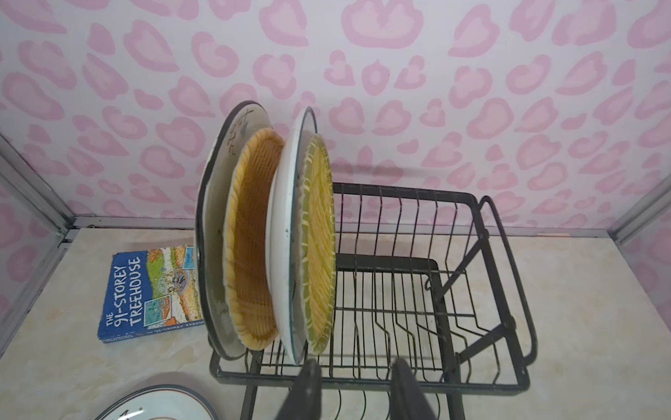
What's the depth to the white plate near (284, 232)?
a. 17.5 inches
b. 11.1 inches
c. 7.0 inches
Answer:
c
How far does the camera sit from the woven plate near (252, 236)?
a. 9.0 inches
b. 6.4 inches
Answer:
a
Camera-to-cream plate near (211, 236) range?
a. 7.5 inches
b. 13.0 inches
Answer:
a
Which would the camera see as farther away: the blue book near (150, 293) or the surface at (273, 292)?
a. the blue book near (150, 293)
b. the surface at (273, 292)
Answer:
a
